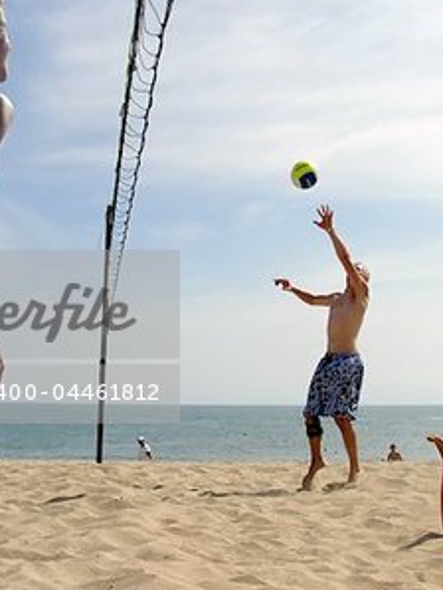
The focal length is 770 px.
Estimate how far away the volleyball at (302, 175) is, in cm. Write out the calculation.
Edges: (304, 161), (304, 190)
Physical size ≈ 29.6 cm
Size in the image = 190 − 161 = 29 px
Distance from the camera = focal length × physical size / size in the image = 770 × 29.6 / 29 = 785.9 cm
